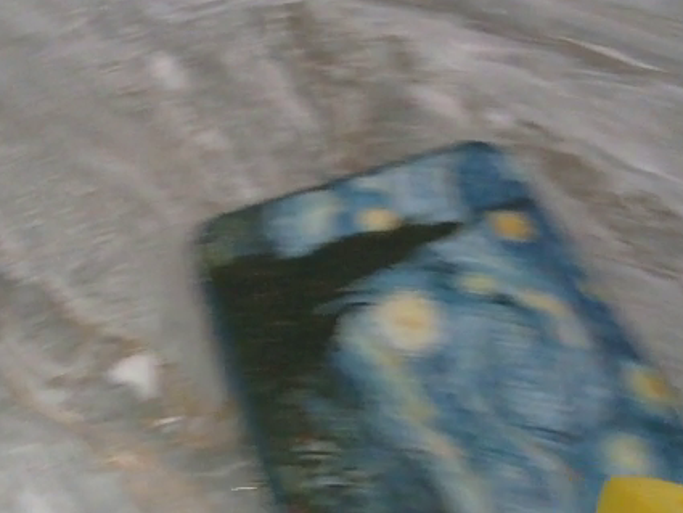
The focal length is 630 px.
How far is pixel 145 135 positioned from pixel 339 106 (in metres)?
0.108

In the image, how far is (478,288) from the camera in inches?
8.57

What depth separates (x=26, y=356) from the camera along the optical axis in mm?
262

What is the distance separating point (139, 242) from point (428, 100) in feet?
0.586

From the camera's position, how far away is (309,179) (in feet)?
1.068

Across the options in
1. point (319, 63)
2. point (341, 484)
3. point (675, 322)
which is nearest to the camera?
point (341, 484)

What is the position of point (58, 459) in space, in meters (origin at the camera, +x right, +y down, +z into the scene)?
(-0.116, 0.083, 0.244)

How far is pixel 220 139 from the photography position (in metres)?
0.333

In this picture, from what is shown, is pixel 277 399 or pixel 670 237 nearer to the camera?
pixel 277 399

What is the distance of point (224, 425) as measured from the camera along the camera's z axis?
25.9 cm

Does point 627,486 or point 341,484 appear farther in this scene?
point 341,484

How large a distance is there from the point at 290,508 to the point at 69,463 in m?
0.118

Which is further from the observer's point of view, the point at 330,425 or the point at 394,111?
the point at 394,111

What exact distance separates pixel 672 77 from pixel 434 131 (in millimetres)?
153

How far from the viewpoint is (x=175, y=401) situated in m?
0.261

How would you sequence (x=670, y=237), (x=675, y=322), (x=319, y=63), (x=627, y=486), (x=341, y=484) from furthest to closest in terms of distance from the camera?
(x=319, y=63)
(x=670, y=237)
(x=675, y=322)
(x=341, y=484)
(x=627, y=486)

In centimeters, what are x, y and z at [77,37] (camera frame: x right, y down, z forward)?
(-15.5, -12.9, 35.9)

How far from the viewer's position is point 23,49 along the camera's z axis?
1.149ft

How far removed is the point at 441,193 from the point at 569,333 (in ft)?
0.216

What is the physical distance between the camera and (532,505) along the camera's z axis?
0.184 metres

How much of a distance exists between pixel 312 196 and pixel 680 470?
145 mm

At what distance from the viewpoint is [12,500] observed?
0.766 ft

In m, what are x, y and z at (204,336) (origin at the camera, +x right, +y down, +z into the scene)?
(-0.061, 0.036, 0.277)
